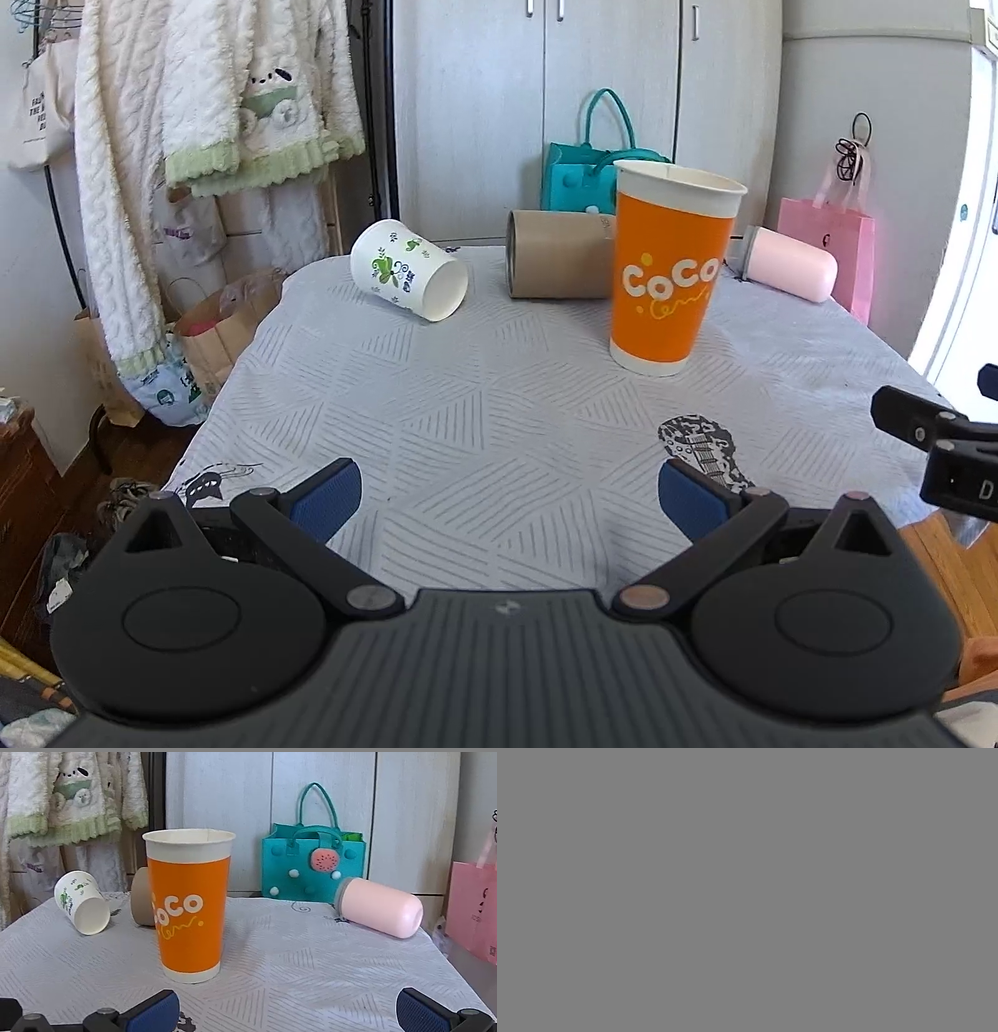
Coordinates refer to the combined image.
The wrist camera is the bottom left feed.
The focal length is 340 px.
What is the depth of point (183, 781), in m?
1.02
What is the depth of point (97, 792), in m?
0.75
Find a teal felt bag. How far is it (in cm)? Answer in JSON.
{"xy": [312, 871], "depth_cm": 96.0}
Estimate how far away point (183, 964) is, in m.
0.30
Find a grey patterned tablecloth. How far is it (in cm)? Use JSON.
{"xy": [306, 976], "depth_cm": 33.5}
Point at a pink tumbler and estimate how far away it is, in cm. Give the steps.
Location: (381, 907)
Edges: (371, 928), (385, 885)
Apparent span = sqrt((385 - 371)^2 + (928 - 885)^2) = 45 px
Actual span ≈ 6.1 cm
Distance from the camera = focal length * actual span / apparent span = 340 * 6.1 / 45 = 46.1 cm
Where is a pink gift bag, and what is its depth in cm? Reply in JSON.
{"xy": [485, 913], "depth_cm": 86.0}
